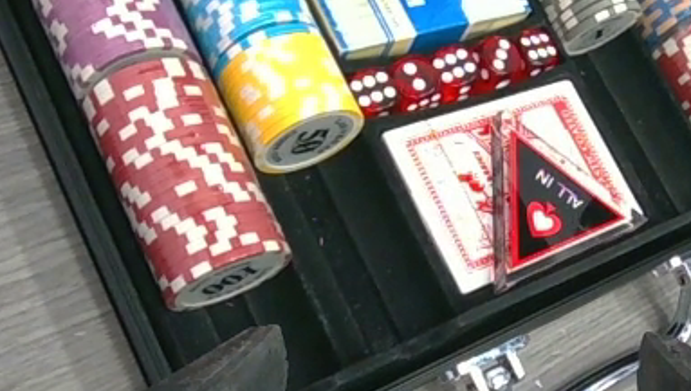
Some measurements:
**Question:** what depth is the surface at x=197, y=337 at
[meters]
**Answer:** 0.249 m

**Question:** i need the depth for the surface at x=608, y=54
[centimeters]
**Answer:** 35.1 cm

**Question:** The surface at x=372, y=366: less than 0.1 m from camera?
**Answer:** no

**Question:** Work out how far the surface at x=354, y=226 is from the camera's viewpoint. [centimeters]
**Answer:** 27.9 cm

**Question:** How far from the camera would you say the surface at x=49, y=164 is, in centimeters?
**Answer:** 27.6 cm

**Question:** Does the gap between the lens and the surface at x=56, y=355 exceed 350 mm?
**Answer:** no

